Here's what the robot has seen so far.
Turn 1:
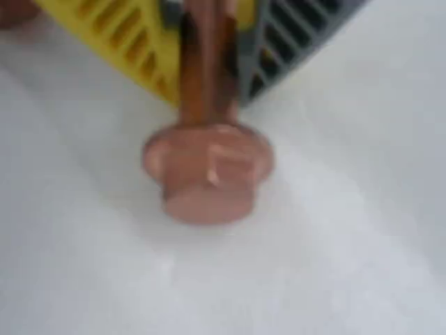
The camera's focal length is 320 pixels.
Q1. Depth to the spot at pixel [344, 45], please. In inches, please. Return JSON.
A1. {"value_in": 4.4}

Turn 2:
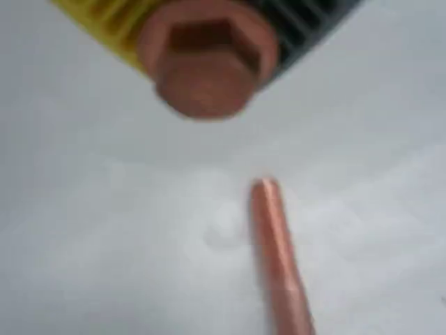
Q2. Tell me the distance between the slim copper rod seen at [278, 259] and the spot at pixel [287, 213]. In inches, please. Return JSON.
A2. {"value_in": 1.2}

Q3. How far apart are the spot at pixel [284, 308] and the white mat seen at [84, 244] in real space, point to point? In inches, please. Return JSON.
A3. {"value_in": 5.5}

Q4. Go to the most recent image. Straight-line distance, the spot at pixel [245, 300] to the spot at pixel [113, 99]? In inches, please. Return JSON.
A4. {"value_in": 6.1}

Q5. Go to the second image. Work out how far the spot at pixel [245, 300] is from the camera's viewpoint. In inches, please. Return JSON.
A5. {"value_in": 8.3}

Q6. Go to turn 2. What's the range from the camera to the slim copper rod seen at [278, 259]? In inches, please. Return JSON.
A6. {"value_in": 7.8}

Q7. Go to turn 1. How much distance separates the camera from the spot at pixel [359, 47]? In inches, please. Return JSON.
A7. {"value_in": 4.4}

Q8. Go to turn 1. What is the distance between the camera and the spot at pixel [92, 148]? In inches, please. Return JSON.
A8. {"value_in": 4.4}

